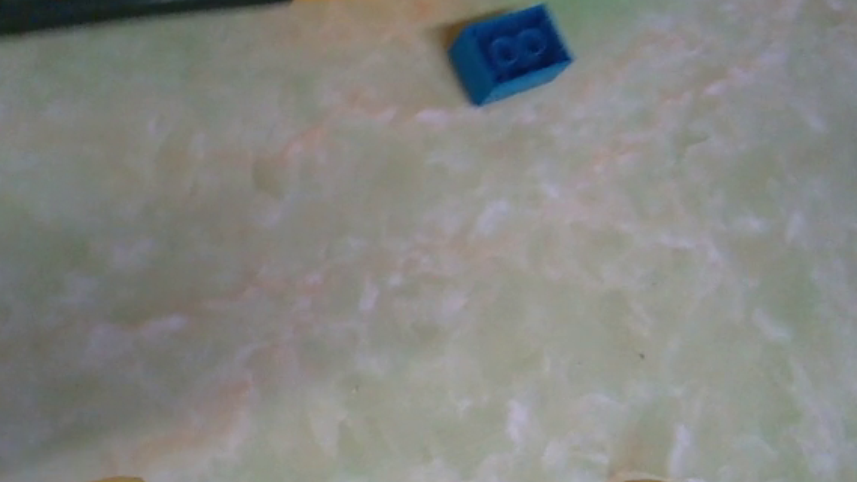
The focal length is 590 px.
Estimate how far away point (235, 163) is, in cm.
24.7
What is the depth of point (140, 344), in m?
0.223
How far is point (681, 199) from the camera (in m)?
0.310
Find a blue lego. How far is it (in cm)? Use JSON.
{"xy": [514, 53], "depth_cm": 27.3}
